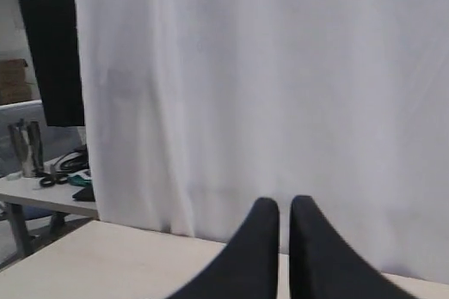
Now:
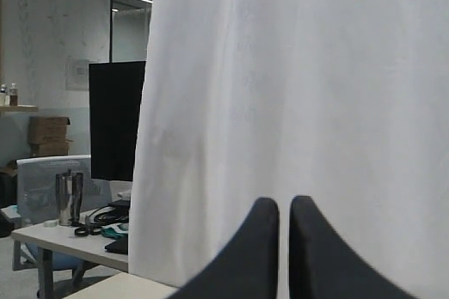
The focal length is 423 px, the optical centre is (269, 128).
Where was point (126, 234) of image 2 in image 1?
[91, 182]
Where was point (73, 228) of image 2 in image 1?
[38, 179]
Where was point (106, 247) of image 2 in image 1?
[74, 195]
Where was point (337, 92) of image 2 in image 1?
[293, 9]
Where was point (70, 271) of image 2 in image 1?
[47, 218]
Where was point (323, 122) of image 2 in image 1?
[281, 45]
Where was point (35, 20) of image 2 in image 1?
out of view
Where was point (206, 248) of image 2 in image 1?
[176, 190]
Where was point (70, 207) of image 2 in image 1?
[31, 158]
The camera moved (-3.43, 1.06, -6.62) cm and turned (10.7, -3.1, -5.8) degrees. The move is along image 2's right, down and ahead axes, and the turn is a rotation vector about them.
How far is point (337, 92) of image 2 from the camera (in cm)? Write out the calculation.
In image 1: (293, 9)
Lens distortion: small
Without the rotation = (293, 9) rotated by (-10.7, 3.1, 5.8) degrees = (323, 94)
Disparity in x = 323 - 337 = -14 px
Pixels from centre = 323 - 269 = 54 px
Depth = (focal length * move right - pixels from centre * move ahead) / disparity = (423 * (-3.43) - 54 * (-6.62)) / (-14) = (-1450.89 - (-357.48)) / (-14) = -1093.41 / (-14) = 78.1 cm
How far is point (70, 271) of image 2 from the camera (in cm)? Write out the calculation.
In image 1: (47, 218)
Lens distortion: small
Without the rotation = (47, 218) rotated by (-10.7, 3.1, 5.8) degrees = (52, 278)
Disparity in x = 52 - 70 = -18 px
Pixels from centre = 52 - 269 = -217 px
Depth = (focal length * move right - pixels from centre * move ahead) / disparity = (423 * (-3.43) - (-217) * (-6.62)) / (-18) = (-1450.89 - 1436.54) / (-18) = -2887.43 / (-18) = 160.4 cm
